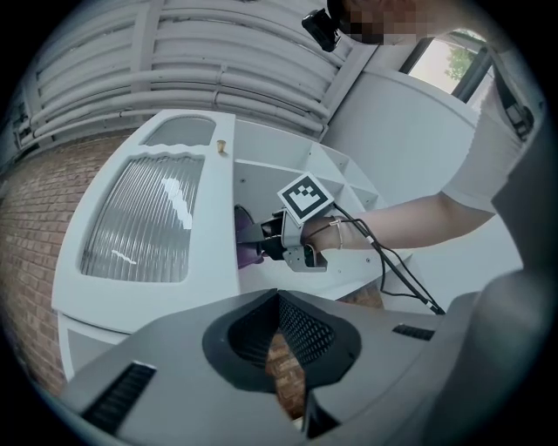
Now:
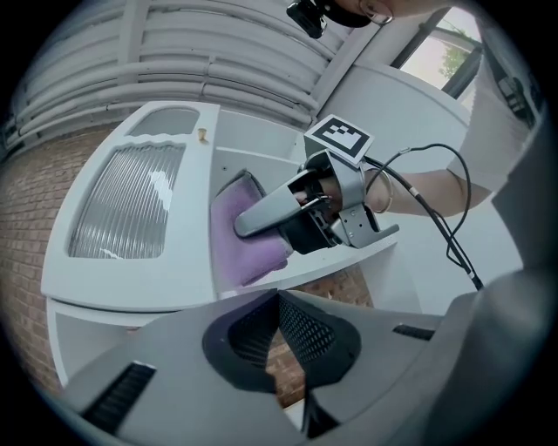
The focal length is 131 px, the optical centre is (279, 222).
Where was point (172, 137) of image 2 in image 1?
[189, 148]
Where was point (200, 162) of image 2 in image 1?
[221, 176]
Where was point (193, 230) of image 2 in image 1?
[218, 251]
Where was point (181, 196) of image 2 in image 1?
[203, 213]
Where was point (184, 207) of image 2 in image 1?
[207, 226]
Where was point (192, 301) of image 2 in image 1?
hidden
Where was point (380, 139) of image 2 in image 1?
[393, 147]
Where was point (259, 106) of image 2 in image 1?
[271, 115]
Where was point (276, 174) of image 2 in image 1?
hidden
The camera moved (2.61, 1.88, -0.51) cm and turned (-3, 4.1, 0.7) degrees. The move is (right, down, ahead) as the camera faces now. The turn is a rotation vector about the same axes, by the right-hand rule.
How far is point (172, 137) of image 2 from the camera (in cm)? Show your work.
Same point in image 1: (189, 148)
Lens distortion: too large to triangulate
Depth ≈ 21.6 cm
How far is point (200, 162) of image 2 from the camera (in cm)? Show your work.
Same point in image 1: (221, 176)
Lens distortion: too large to triangulate
Depth ≈ 21.6 cm
